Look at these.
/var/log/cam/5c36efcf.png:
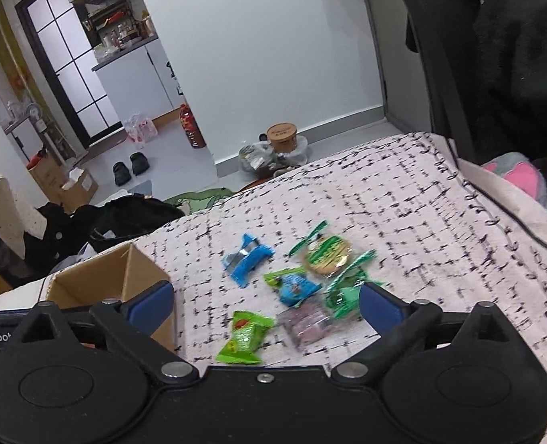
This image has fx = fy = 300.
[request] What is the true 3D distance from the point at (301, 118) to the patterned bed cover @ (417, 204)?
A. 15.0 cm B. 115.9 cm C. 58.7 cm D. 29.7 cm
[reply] B
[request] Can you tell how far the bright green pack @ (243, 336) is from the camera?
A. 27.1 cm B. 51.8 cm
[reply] A
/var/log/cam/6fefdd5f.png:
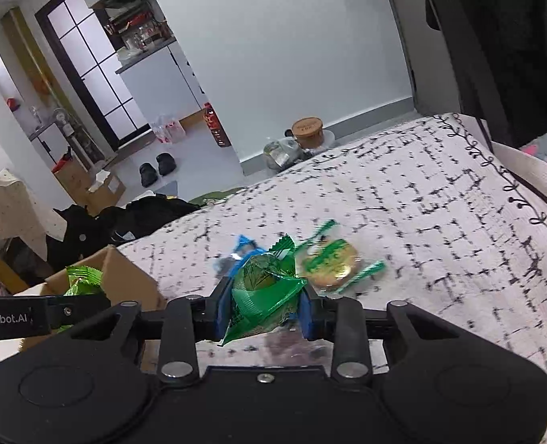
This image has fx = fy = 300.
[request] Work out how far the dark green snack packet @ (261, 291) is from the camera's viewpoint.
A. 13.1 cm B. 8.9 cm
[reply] A
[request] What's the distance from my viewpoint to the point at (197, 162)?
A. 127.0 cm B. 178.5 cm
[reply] B
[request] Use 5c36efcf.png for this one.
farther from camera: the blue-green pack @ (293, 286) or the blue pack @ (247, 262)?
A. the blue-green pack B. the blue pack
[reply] B
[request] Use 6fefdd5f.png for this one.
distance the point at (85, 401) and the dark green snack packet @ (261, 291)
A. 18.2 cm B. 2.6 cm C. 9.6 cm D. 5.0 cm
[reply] C
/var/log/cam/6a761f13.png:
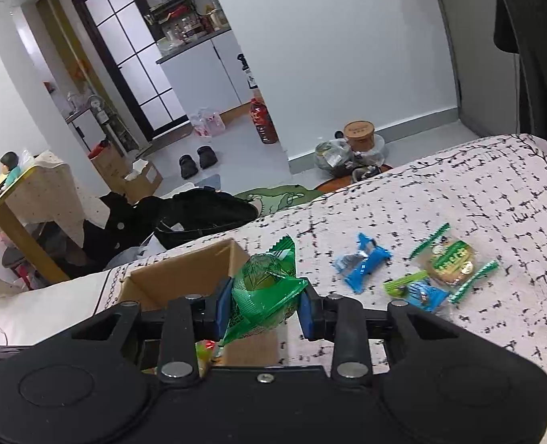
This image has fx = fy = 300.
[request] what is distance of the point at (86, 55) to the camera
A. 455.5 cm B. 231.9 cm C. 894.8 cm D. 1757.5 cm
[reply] B
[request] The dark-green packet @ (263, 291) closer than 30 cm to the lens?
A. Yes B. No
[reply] A
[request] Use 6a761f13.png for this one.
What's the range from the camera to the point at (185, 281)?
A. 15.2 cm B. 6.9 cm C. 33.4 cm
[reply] C
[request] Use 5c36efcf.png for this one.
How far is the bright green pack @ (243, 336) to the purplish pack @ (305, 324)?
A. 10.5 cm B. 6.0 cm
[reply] B
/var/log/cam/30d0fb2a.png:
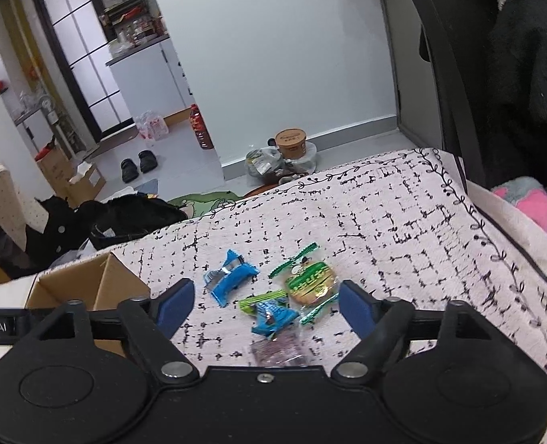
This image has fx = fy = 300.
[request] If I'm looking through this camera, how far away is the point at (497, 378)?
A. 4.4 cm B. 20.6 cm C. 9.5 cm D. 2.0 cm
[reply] A
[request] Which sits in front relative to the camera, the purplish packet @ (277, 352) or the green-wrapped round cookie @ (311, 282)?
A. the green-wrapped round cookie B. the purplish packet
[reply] B
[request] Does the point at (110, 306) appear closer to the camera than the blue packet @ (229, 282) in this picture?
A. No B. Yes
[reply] B
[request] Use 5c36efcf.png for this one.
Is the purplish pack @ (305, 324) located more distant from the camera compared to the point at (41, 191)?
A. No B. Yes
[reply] A
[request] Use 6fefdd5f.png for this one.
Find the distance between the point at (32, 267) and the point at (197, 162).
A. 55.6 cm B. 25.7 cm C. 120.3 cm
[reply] C
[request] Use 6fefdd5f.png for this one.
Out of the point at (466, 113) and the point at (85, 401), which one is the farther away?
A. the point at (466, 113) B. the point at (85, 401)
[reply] A
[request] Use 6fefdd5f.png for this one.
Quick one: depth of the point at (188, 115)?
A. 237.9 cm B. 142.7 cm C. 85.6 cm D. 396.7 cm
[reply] A
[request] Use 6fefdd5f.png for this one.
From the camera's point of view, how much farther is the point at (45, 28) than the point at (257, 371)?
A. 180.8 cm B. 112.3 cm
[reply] A
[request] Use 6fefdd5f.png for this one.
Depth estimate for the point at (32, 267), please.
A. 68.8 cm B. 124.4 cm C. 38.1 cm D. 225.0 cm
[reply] B
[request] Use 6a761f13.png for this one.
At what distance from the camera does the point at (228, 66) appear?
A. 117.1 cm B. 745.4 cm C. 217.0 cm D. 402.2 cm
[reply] C
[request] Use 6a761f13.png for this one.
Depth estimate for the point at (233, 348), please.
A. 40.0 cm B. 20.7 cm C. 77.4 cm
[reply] B
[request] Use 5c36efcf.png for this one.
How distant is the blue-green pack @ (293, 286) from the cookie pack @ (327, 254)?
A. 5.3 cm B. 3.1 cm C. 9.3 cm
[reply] A
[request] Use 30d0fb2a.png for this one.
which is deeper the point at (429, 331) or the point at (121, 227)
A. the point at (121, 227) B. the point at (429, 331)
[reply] A
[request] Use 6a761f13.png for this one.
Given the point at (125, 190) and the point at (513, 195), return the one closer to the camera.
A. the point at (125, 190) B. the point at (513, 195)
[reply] B
